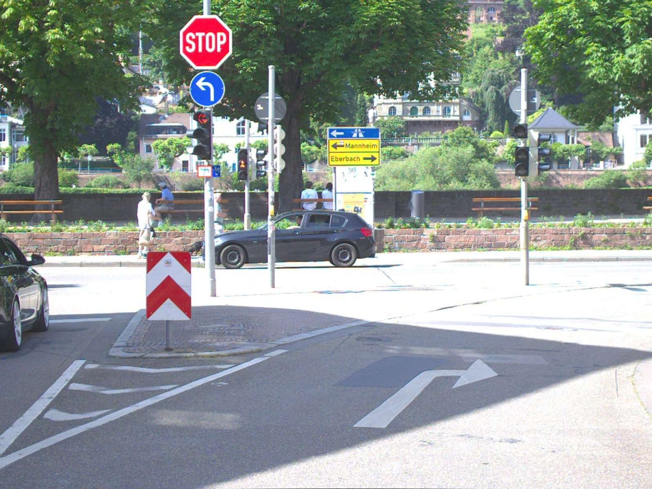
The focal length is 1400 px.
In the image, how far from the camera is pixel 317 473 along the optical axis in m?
8.71

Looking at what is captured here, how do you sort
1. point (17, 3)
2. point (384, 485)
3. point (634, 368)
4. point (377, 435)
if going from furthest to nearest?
1. point (17, 3)
2. point (634, 368)
3. point (377, 435)
4. point (384, 485)

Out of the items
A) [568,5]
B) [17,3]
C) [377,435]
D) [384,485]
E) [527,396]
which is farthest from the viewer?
[568,5]

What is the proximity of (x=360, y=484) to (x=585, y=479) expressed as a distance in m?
1.40

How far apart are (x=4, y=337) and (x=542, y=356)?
6.18 meters

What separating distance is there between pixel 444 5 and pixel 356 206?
782 cm

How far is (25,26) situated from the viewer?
4128 cm

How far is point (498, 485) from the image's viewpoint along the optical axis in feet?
27.0

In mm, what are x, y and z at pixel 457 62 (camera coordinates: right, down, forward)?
(4000, -5478, 42311)

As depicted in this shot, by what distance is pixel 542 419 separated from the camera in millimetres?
11056

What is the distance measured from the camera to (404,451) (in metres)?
9.56

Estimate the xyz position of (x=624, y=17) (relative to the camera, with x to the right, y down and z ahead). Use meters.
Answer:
(9.77, -7.37, 45.47)

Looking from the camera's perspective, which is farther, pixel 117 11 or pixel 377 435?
pixel 117 11

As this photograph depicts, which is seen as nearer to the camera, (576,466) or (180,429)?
(576,466)

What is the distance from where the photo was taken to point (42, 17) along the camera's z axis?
38348 mm

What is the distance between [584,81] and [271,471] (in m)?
43.9

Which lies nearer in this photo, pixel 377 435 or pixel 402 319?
pixel 377 435

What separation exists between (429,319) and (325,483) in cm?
1178

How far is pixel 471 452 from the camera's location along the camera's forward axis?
379 inches

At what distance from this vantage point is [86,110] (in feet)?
145

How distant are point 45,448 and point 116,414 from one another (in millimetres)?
1679

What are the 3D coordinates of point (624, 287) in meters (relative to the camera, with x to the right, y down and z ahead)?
(5.60, 0.80, 26.14)

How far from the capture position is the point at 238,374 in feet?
45.3
